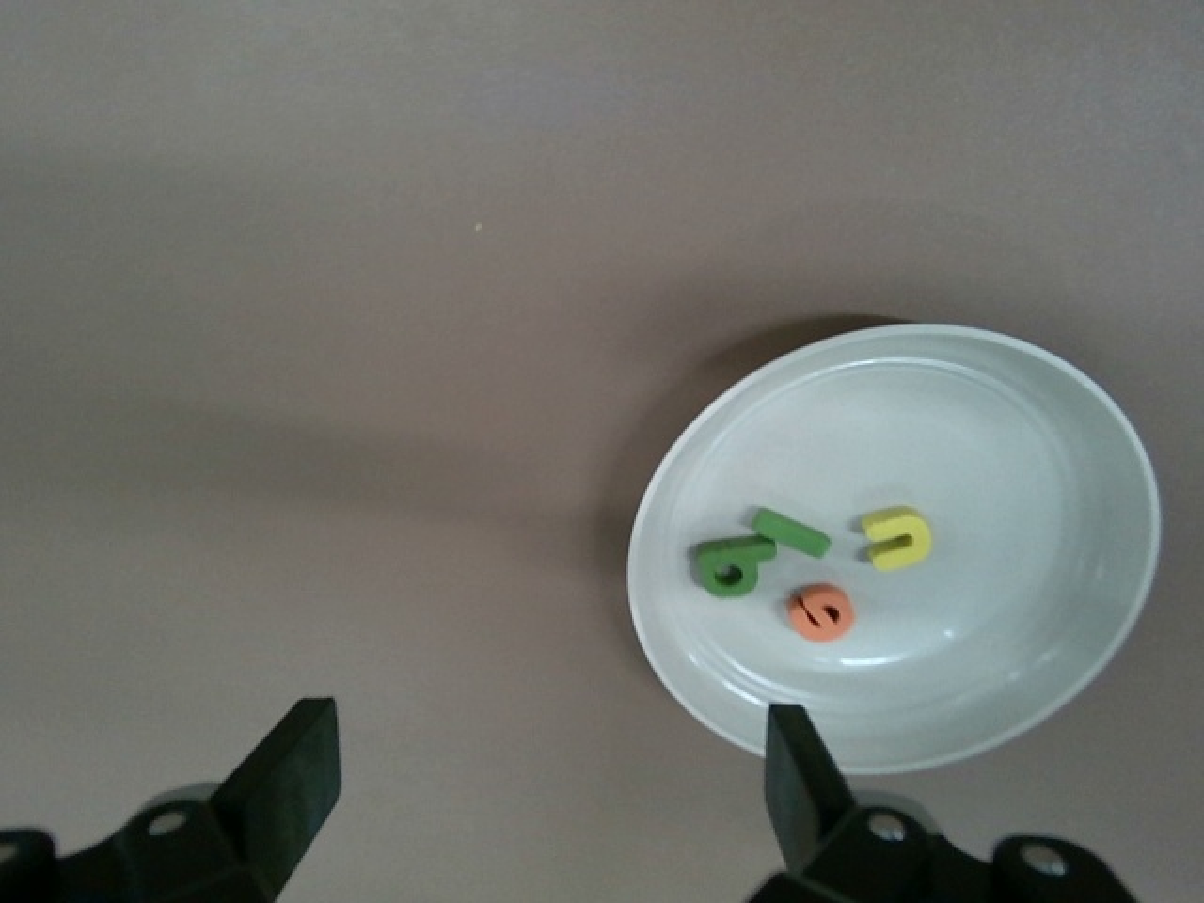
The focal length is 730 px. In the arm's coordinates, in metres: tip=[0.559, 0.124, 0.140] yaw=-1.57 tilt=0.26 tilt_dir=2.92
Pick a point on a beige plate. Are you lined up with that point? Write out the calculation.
Beige plate: at (1056, 433)
Going straight down, the gripper lands at: (595, 478)
Error right in the picture ≈ 0.171 m
Error up in the picture ≈ 0.025 m
Picture right, in the arm's axes = (cos(yaw), sin(yaw)) = (cos(-1.57), sin(-1.57)) = (0.001, -1.000)
Picture up, in the arm's axes = (-sin(yaw), cos(yaw)) = (1.000, 0.001)
Move = error right × picture right + error up × picture up = 0.171 × (0.001, -1.000) + 0.025 × (1.000, 0.001) = (0.025, -0.171) m
Goal = tip + move = (0.559, 0.124) + (0.025, -0.171) = (0.584, -0.047) m
Distance to move = √(0.025² + (-0.171)²) = 0.173 m
Lined up (within 0.02 m)? 0.173 ≥ 0.02, so no
